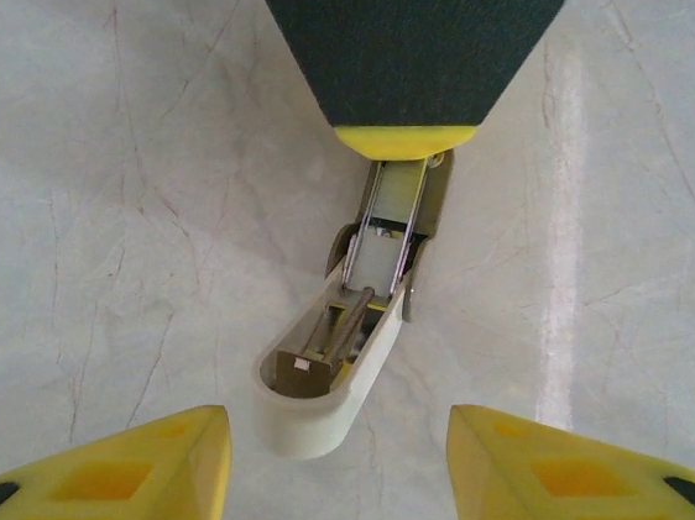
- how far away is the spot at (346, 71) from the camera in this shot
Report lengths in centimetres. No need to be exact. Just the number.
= 10
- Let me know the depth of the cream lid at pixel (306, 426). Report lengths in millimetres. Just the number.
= 98
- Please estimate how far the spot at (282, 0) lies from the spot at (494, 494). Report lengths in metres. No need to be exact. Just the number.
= 0.09
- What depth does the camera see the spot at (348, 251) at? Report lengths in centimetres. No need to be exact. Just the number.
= 15
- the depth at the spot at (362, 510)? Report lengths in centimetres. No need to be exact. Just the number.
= 16
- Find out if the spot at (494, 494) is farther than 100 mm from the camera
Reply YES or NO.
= NO
